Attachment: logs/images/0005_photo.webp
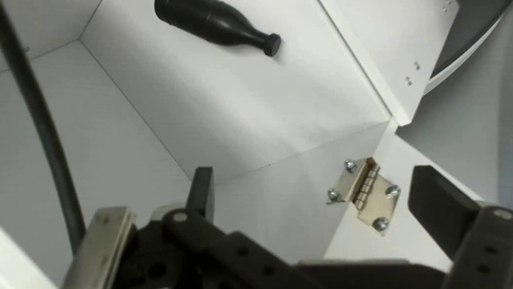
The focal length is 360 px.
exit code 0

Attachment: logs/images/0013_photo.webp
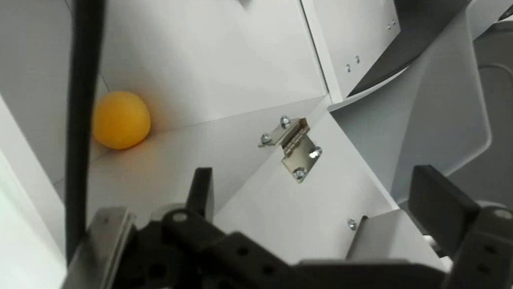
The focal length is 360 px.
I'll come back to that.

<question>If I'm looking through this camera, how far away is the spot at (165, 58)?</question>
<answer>Around 15.0 inches.</answer>
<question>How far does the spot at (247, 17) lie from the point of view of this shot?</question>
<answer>Around 12.5 inches.</answer>
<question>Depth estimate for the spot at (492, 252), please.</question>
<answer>Around 3.6 inches.</answer>
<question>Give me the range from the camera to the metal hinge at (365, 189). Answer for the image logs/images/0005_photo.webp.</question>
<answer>Around 9.2 inches.</answer>
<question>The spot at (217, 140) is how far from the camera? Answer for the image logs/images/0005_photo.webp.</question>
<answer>Around 15.6 inches.</answer>
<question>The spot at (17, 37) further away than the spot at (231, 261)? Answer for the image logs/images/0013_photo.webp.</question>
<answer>Yep.</answer>
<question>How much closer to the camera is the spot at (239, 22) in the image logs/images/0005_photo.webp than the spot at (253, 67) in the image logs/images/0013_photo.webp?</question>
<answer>1.9 inches.</answer>
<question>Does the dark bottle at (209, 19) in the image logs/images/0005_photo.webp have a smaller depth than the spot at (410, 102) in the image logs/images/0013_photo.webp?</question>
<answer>Yep.</answer>
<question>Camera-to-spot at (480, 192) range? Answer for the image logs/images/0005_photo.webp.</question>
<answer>Around 11.2 inches.</answer>
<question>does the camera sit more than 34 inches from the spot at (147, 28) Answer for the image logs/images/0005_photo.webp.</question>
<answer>Nope.</answer>
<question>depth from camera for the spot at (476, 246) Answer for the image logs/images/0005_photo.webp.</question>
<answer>Around 3.7 inches.</answer>
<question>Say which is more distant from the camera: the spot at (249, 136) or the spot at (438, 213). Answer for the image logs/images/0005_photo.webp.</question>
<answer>The spot at (249, 136).</answer>
